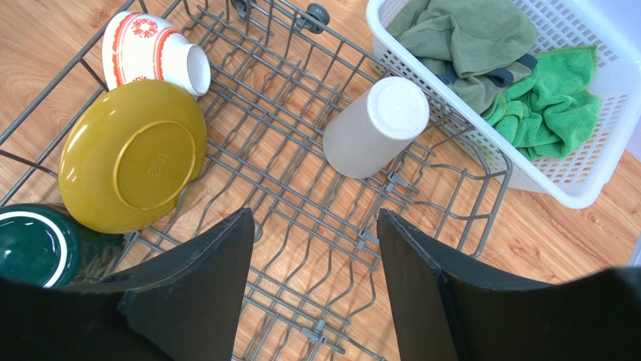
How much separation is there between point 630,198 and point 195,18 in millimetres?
715

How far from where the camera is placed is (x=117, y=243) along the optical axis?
1.085ft

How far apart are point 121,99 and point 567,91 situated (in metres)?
0.560

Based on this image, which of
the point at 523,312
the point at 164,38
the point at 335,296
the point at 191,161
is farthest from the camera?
the point at 335,296

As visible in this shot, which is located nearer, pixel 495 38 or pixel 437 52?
pixel 437 52

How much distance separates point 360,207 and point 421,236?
314 mm

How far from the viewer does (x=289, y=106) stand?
423 mm

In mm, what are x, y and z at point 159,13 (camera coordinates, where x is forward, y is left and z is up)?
(404, 201, 208)

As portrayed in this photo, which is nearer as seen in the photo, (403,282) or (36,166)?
(403,282)

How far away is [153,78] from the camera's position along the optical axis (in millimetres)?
283

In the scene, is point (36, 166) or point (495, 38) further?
point (495, 38)

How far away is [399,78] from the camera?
29.9cm

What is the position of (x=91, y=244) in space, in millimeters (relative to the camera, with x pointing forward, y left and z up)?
(277, 196, -55)

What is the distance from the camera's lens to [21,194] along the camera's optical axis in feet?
1.099

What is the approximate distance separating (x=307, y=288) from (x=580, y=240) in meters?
0.423

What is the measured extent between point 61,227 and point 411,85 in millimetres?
317

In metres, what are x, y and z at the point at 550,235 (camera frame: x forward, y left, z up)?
(0.484, -0.340, -0.081)

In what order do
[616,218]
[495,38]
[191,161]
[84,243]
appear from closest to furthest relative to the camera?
[84,243]
[191,161]
[495,38]
[616,218]

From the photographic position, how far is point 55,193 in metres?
0.343

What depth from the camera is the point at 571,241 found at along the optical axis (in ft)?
1.613

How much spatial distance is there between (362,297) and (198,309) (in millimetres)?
346

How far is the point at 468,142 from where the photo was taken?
40.0cm

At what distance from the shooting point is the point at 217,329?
0.098 m
